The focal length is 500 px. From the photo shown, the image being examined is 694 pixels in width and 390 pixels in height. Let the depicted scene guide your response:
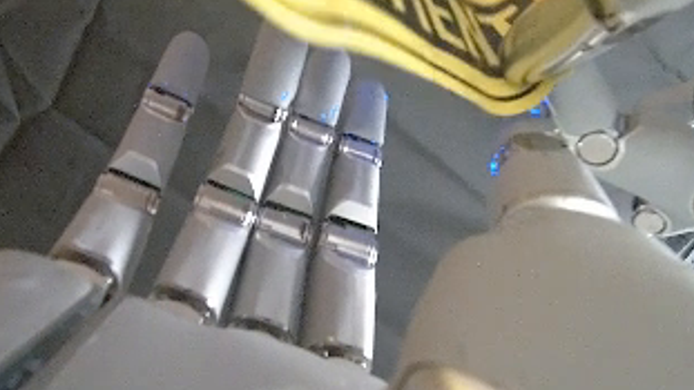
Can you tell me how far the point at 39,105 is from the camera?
46.6 centimetres

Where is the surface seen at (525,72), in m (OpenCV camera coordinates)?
(0.044, -0.028, 0.133)

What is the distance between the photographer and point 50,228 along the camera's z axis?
0.50 m

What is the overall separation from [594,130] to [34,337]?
0.13 metres

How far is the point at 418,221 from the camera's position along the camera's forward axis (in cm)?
62.0

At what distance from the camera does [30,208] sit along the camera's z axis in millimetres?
487

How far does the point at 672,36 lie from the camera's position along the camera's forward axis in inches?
25.73

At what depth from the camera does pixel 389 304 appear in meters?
0.64

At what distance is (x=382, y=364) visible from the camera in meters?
0.66

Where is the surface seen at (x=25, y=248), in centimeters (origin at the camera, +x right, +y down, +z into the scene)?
(-34.4, 5.3, 49.5)

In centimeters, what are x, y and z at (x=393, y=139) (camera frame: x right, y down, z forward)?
(5.0, -5.8, 58.3)

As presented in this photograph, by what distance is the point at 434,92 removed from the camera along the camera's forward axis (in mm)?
581

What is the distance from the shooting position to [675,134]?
13.1 cm
